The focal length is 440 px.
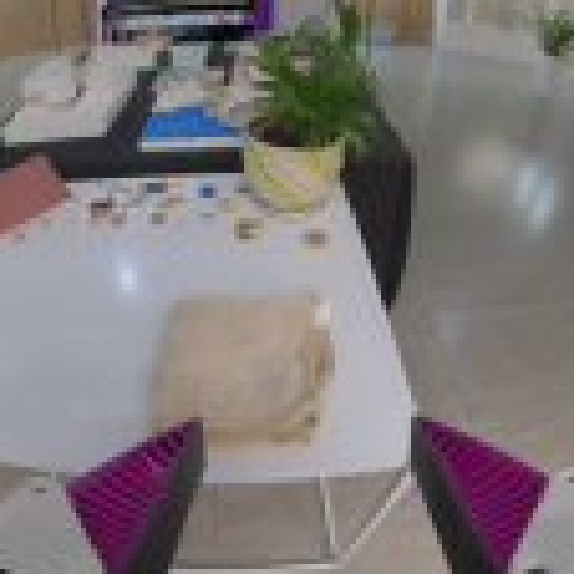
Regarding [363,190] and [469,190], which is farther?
[469,190]

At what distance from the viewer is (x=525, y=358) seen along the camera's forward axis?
156.8cm

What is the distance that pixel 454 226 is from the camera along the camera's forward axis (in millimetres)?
2193

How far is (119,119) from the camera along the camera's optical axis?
1.136 m

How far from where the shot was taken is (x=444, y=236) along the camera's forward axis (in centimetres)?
212.0

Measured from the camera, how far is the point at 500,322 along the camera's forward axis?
1.708m

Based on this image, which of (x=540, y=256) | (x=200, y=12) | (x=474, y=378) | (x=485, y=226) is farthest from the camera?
(x=200, y=12)

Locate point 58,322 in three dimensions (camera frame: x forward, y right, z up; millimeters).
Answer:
(572, -325, -54)

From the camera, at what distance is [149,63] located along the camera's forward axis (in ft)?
4.868

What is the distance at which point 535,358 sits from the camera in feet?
5.130

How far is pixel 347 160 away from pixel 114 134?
2.013ft

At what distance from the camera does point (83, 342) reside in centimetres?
55.1

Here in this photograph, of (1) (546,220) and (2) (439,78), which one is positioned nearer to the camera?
(1) (546,220)

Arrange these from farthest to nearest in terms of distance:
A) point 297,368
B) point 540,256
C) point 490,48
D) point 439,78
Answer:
point 490,48
point 439,78
point 540,256
point 297,368

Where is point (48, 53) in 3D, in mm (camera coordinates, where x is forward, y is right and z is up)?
(4655, -3231, 3013)

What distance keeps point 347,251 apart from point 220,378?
31.7 cm

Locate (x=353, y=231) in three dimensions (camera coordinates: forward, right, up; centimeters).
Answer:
(75.7, 11.3, 9.6)

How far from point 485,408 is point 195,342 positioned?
122.5 centimetres

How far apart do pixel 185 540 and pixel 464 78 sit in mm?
4939

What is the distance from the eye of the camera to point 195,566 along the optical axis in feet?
3.201

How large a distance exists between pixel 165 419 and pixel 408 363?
123.7 centimetres

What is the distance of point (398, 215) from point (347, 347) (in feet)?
2.047
